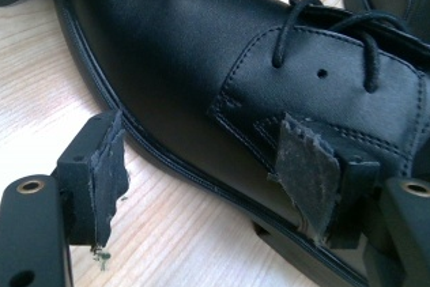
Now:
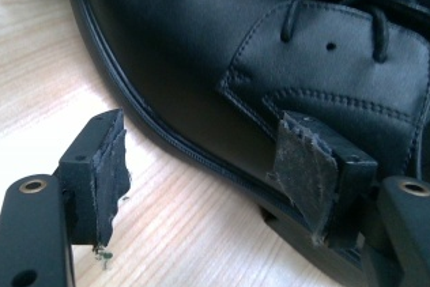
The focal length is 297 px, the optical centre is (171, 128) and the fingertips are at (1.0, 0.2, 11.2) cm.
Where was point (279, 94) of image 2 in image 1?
[270, 120]
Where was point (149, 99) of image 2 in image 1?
[140, 119]
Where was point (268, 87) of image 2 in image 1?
[259, 114]
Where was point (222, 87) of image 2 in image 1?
[213, 111]
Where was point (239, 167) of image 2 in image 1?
[231, 186]
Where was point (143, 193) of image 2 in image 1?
[136, 212]
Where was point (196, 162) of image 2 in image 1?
[188, 179]
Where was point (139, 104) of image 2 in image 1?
[130, 122]
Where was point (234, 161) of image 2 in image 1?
[226, 180]
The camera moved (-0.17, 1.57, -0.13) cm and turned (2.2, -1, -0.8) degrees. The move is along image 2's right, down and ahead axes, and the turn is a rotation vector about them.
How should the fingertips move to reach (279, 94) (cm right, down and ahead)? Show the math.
Same point in image 1: (270, 120)
Lens distortion: small
With the camera's turn undone = (270, 120) rotated by (-2.2, 1, 0.8) degrees = (276, 133)
Shift in y = 133 − 94 = 39 px
Pixels from centre = 133 − 128 = 5 px
Depth = (focal length × move down − pixels from centre × move ahead) ÷ shift = (297 × 1.57 − 5 × (-0.13)) ÷ 39 = (466.29 − (-0.65)) ÷ 39 = 466.94 ÷ 39 = 12.0 cm
Right of the camera = (x − centre x) × depth ÷ focal length = (279 − 171) × 12.0 ÷ 297 = 4.4 cm
Down from the camera = (y − centre y) × depth ÷ focal length = (94 − 128) × 12.0 ÷ 297 = -1.4 cm
Offset = (right, down, depth) − fingertips = (4.4, -1.4, 12.0) − (1.0, 0.2, 11.2) = (3.4, -1.6, 0.8) cm
Between the fingers? maybe
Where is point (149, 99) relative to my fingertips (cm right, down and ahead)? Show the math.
Same point in image 1: (140, 119)
Lens distortion: small
With the camera's turn undone = (140, 119) rotated by (-2.2, 1, 0.8) degrees = (145, 130)
Shift in y = 130 − 99 = 31 px
Pixels from centre = 130 − 128 = 2 px
Depth = (focal length × move down − pixels from centre × move ahead) ÷ shift = (297 × 1.57 − 2 × (-0.13)) ÷ 31 = (466.29 − (-0.26)) ÷ 31 = 466.55 ÷ 31 = 15.1 cm
Right of the camera = (x − centre x) × depth ÷ focal length = (149 − 171) × 15.1 ÷ 297 = -1.1 cm
Down from the camera = (y − centre y) × depth ÷ focal length = (99 − 128) × 15.1 ÷ 297 = -1.5 cm
Offset = (right, down, depth) − fingertips = (-1.1, -1.5, 15.1) − (1.0, 0.2, 11.2) = (-2.1, -1.7, 3.9) cm
Between the fingers? no
